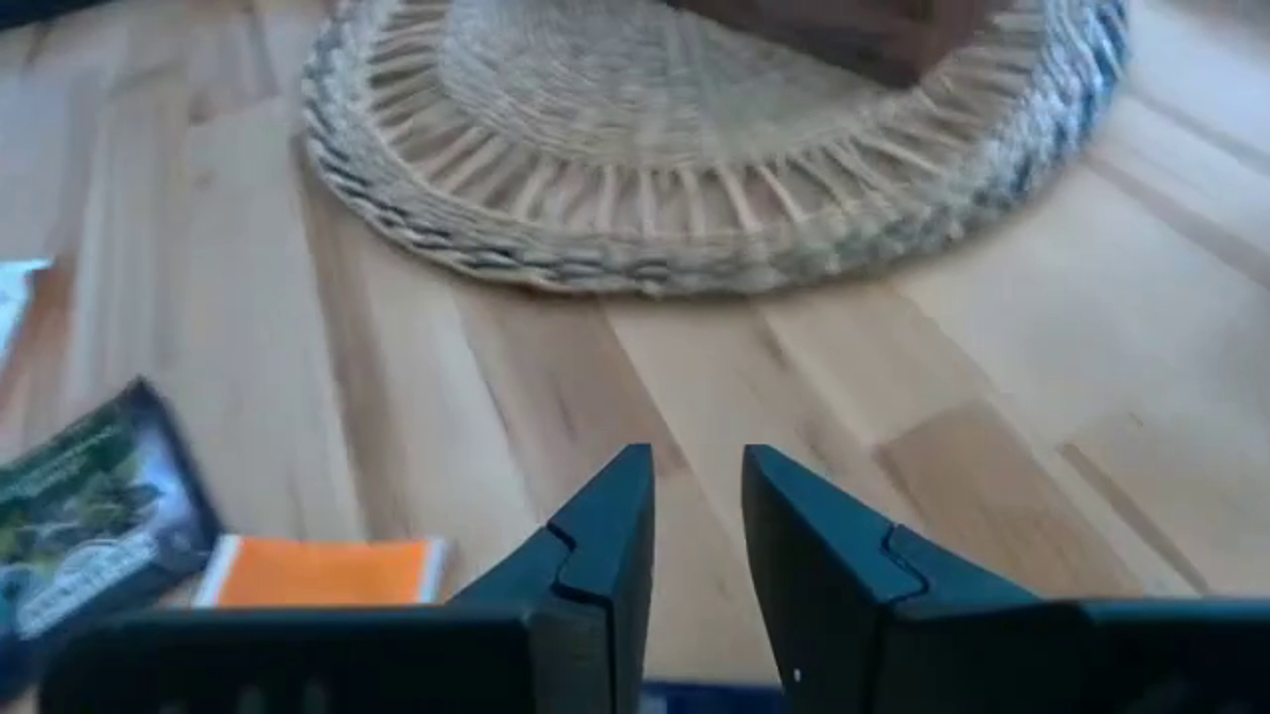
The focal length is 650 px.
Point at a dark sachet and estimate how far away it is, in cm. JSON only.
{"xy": [80, 504], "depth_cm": 18.5}
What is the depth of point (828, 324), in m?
0.197
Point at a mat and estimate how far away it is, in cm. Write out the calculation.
Pixel: (695, 139)
Endpoints: (306, 147), (1082, 147)
Size in the image = 1082 - 306 = 776 px
Actual size ~ 30.2 cm
Depth = focal length * actual size / size in the image = 650 * 30.2 / 776 = 25.3 cm
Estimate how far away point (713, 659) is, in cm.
14.5
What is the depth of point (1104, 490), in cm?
15.8
